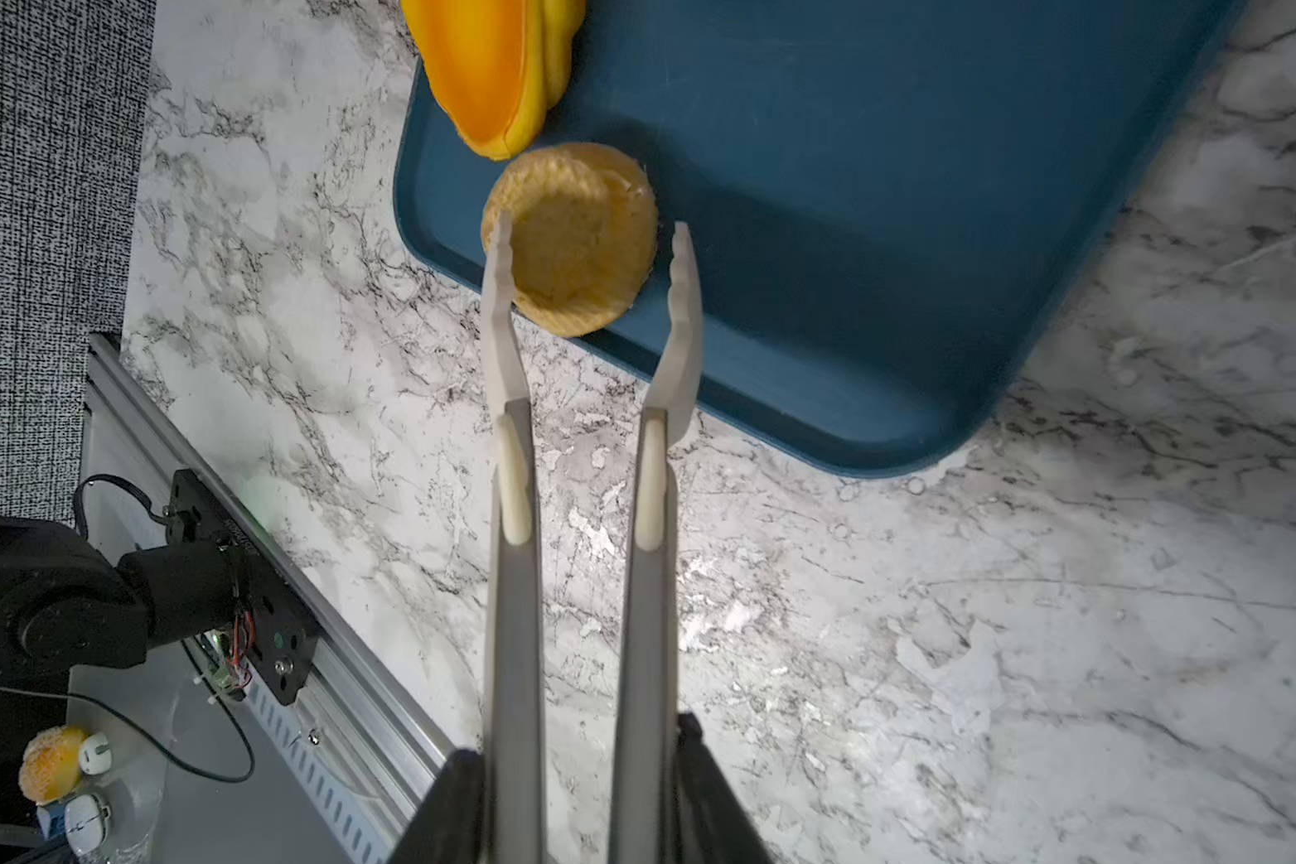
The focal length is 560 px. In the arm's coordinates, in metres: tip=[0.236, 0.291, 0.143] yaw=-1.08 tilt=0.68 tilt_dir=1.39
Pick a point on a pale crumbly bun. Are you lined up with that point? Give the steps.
Pale crumbly bun: at (573, 195)
Going straight down, the gripper lands at: (576, 785)
Gap right in the image ≈ -0.057 m
Gap up in the image ≈ 0.133 m
Image right, in the arm's axes = (cos(yaw), sin(yaw)) = (cos(-1.08), sin(-1.08)) = (0.471, -0.882)
Image up, in the arm's axes = (-sin(yaw), cos(yaw)) = (0.882, 0.471)
Move = gap right * image right + gap up * image up = -0.057 * (0.471, -0.882) + 0.133 * (0.882, 0.471) = (0.090, 0.113) m
Target = tip + move = (0.236, 0.291) + (0.090, 0.113) = (0.326, 0.404) m
Length of the move = sqrt(0.090^2 + 0.113^2) = 0.144 m
Lined up (within 0.02 m)? 0.144 >= 0.02, so no
